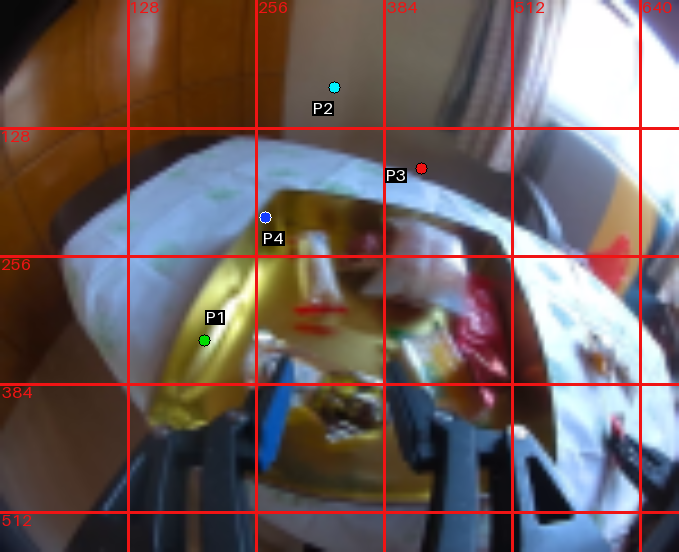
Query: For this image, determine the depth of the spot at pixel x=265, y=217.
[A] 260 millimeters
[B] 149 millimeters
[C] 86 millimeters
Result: [A] 260 millimeters
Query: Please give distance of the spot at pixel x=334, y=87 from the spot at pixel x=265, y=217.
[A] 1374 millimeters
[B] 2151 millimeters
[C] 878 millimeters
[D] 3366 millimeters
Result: [A] 1374 millimeters
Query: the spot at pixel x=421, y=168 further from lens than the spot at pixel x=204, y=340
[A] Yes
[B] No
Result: [A] Yes
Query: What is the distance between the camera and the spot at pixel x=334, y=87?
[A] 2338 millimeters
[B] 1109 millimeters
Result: [B] 1109 millimeters
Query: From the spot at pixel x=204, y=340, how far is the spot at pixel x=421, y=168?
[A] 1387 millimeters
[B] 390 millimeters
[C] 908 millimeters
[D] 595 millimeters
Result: [A] 1387 millimeters
